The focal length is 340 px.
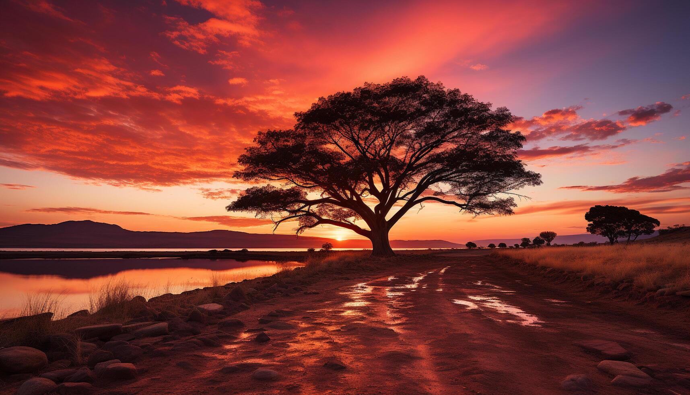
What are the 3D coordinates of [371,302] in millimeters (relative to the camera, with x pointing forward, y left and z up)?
(8539, -676, -2668)

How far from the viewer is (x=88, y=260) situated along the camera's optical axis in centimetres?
3678

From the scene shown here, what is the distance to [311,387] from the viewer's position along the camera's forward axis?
11.5ft

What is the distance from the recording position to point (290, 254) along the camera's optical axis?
51000mm

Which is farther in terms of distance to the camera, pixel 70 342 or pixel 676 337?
pixel 676 337

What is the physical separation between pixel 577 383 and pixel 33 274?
92.5 feet

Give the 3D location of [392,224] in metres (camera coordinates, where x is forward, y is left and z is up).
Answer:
(30.52, -4.35, -2.43)

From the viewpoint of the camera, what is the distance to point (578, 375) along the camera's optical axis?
143 inches

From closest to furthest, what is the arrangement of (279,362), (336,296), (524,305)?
(279,362), (524,305), (336,296)

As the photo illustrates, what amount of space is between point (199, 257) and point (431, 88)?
1465 inches

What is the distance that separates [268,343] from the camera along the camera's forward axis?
524 cm

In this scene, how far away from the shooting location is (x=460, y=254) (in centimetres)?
4809

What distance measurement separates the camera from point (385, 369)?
156 inches

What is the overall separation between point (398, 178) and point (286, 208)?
9.85m

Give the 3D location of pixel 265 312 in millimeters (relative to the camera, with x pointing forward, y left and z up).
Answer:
(7781, 1838, -2655)

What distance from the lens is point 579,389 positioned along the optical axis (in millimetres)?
3434

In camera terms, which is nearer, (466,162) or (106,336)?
(106,336)

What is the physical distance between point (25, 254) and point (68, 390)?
63247mm

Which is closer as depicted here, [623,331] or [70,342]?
[70,342]

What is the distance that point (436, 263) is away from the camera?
26.1m

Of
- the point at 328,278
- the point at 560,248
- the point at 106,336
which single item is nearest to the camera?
the point at 106,336

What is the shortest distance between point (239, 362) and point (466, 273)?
15.3 m

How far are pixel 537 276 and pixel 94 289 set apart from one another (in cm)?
1948
